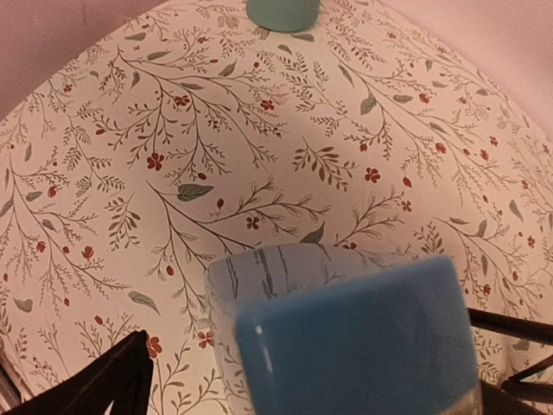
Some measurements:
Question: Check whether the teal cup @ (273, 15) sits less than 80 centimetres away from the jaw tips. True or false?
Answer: True.

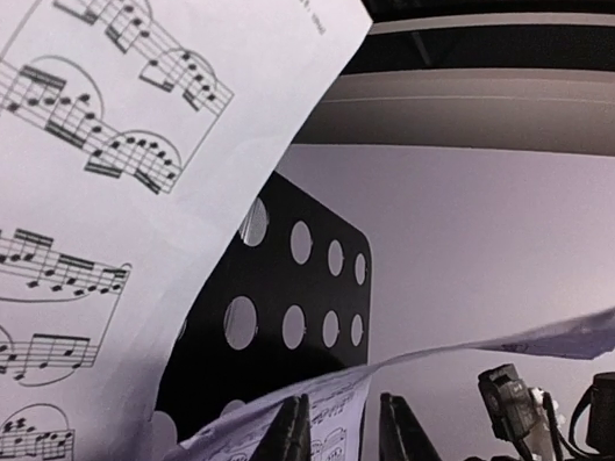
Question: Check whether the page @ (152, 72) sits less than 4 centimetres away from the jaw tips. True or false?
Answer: False.

